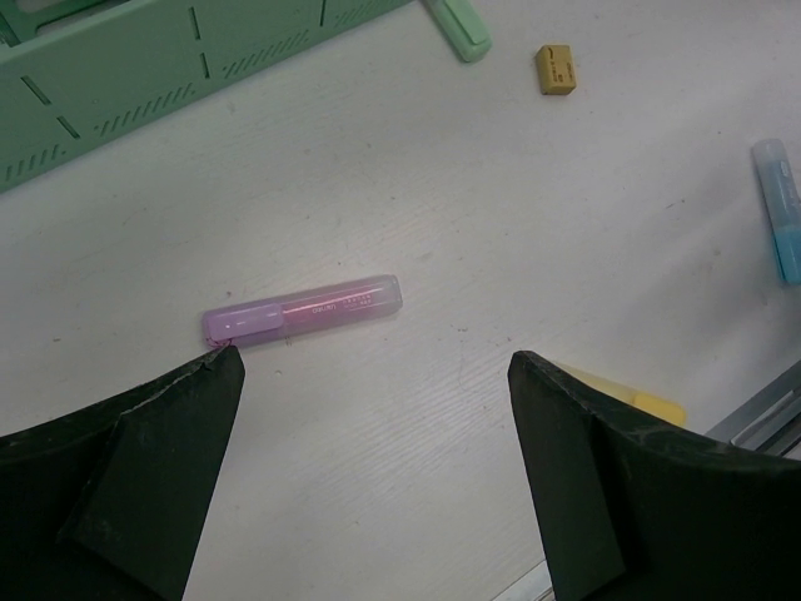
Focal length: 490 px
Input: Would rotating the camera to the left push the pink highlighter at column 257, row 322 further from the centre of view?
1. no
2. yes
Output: 1.
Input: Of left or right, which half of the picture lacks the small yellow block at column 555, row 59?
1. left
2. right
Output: 1.
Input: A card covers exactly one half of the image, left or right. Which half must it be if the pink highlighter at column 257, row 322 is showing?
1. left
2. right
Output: 2.
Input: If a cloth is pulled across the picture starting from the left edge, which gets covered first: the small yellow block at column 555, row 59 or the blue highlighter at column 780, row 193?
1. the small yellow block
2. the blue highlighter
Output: 1.
